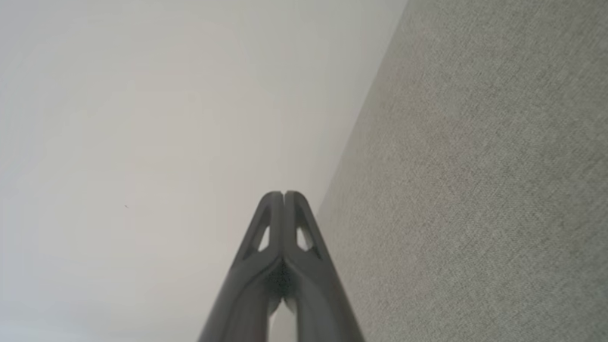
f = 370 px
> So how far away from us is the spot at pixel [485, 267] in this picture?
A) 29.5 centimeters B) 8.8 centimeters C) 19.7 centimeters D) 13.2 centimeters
C)
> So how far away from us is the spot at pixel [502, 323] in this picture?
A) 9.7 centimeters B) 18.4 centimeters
B)
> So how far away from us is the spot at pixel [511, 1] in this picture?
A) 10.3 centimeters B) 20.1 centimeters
B)
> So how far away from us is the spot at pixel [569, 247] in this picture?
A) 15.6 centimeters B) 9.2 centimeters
A)
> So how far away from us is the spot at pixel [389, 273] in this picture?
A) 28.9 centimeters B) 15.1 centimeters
A)
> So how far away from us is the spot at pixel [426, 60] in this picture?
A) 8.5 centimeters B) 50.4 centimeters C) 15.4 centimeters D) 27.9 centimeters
D)
